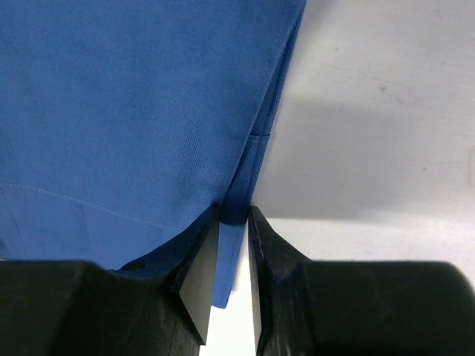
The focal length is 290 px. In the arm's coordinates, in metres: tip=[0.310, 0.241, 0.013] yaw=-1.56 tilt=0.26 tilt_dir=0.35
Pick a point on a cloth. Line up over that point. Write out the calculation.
Cloth: pixel (139, 104)
Where the gripper would land: (232, 212)
Error right in the picture ≈ -0.036 m
Error up in the picture ≈ 0.056 m
Picture right, in the arm's axes = (cos(yaw), sin(yaw)) = (cos(-1.56), sin(-1.56)) = (0.011, -1.000)
Picture up, in the arm's axes = (-sin(yaw), cos(yaw)) = (1.000, 0.011)
Move = error right × picture right + error up × picture up = -0.036 × (0.011, -1.000) + 0.056 × (1.000, 0.011) = (0.056, 0.037) m
Target = tip + move = (0.310, 0.241) + (0.056, 0.037) = (0.366, 0.278) m
Length of the move = √(0.056² + 0.037²) = 0.067 m
Lined up already (within 0.02 m)? 0.067 ≥ 0.02, so no
